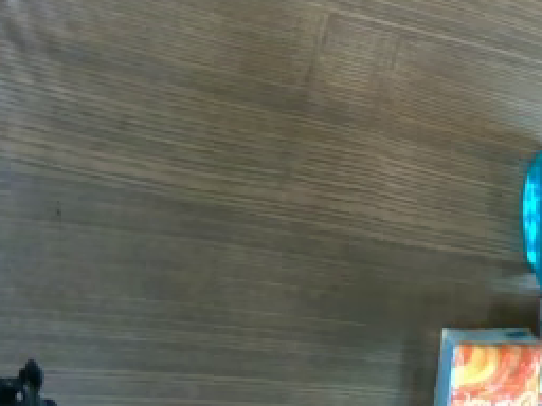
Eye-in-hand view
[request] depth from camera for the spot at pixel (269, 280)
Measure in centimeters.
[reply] Roughly 34.4cm
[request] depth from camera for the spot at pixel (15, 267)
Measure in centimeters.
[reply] Roughly 32.7cm
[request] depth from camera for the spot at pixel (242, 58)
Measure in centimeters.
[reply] Roughly 32.6cm
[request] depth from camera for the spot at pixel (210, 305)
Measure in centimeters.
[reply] Roughly 34.2cm
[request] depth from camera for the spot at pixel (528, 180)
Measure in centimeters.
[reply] Roughly 34.1cm
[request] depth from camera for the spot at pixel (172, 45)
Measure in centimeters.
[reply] Roughly 32.1cm
